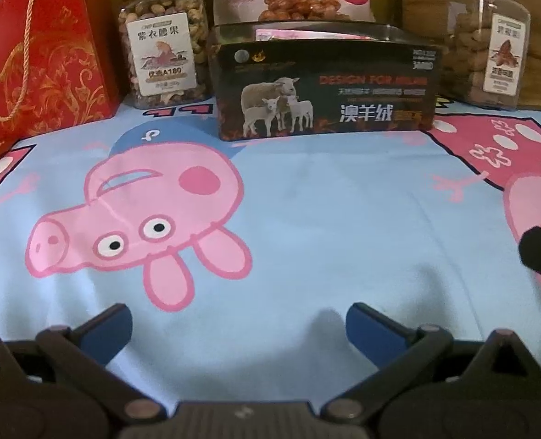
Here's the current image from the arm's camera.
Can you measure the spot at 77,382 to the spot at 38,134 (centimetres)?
37.9cm
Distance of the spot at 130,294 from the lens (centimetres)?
16.5cm
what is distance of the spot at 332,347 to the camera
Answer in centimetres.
14.4cm
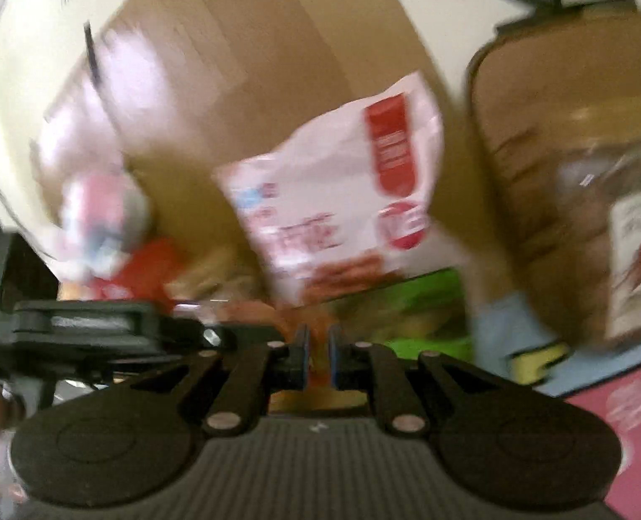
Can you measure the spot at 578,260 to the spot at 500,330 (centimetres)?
10.1cm
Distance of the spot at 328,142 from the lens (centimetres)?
27.0cm
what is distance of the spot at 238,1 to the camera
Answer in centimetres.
23.7cm
